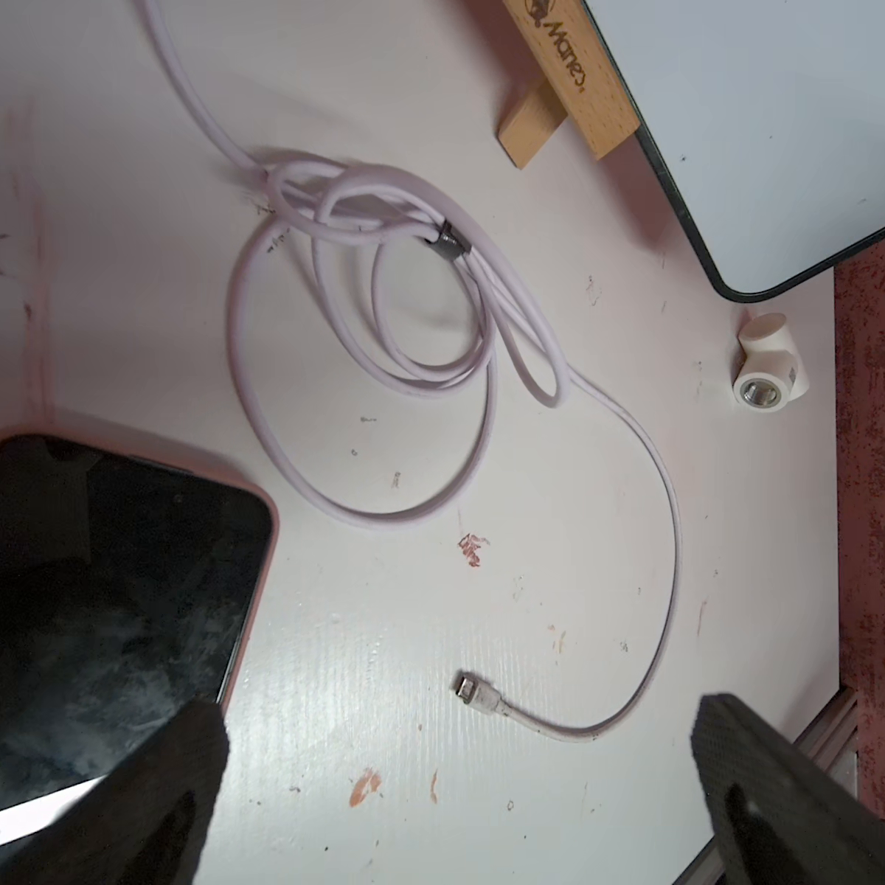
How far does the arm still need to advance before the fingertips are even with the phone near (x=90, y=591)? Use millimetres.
35 mm
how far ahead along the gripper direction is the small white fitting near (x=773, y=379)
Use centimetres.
29.6 cm
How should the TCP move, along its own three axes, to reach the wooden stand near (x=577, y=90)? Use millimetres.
45 mm to the right, then 114 mm up, then 166 mm forward
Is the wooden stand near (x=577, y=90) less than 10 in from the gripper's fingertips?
yes
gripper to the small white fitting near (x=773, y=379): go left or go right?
right
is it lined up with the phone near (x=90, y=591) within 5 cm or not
no
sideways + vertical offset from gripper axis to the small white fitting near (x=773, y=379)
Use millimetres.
239 mm to the right, then 46 mm down
